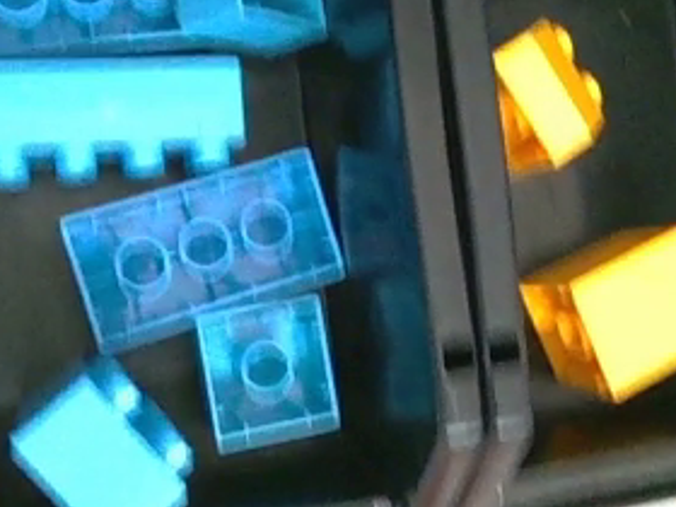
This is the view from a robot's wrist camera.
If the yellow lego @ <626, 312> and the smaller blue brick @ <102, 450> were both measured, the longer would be the yellow lego.
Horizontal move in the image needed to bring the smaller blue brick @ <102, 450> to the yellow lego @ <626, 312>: right.
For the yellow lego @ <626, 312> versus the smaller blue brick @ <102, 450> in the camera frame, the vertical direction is up.
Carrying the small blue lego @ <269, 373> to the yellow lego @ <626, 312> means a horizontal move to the right in the frame.
